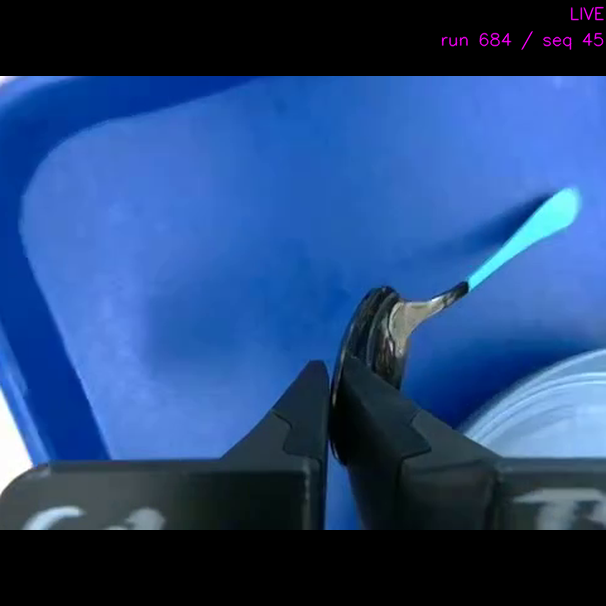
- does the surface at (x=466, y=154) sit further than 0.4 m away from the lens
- no
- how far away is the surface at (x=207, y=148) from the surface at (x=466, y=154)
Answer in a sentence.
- The distance from the surface at (x=466, y=154) to the surface at (x=207, y=148) is 0.127 m.
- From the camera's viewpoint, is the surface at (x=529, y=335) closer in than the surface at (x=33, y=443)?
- no
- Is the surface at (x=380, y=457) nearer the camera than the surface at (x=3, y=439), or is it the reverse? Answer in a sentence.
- Looking at the surface at (x=380, y=457) and the surface at (x=3, y=439), the camera sits closer to the surface at (x=380, y=457).
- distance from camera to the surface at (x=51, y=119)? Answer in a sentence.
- The surface at (x=51, y=119) sits 0.168 m from the camera.
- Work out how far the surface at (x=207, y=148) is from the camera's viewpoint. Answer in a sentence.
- From the viewpoint of this photo, the surface at (x=207, y=148) is 0.188 m away.
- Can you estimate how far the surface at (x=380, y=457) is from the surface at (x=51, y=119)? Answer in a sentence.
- The distance from the surface at (x=51, y=119) to the surface at (x=380, y=457) is 0.187 m.
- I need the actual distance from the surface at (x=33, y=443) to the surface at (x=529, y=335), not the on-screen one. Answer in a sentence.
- Between the surface at (x=33, y=443) and the surface at (x=529, y=335), the distance is 0.241 m.
